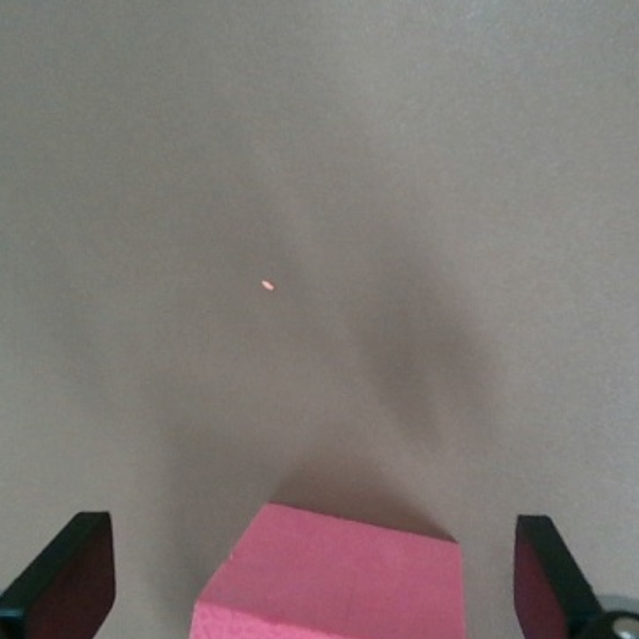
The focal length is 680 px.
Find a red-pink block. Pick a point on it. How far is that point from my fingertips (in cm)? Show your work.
Where the fingertips would meet: at (314, 554), depth ≈ 16.4 cm
Red-pink block: at (326, 613), depth ≈ 14.9 cm
Ahead = object depth − fingertip depth = 14.9 − 16.4 = -1.5 cm
Right of the fingertips ≈ 0.4 cm
Down from the fingertips ≈ 0.7 cm
Distance = √(ahead² + right² + down²) = √((-1.5)² + 0.4² + 0.7²) = 1.7 cm
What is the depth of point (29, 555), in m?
0.217
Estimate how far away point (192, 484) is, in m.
0.208
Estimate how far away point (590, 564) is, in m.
0.195
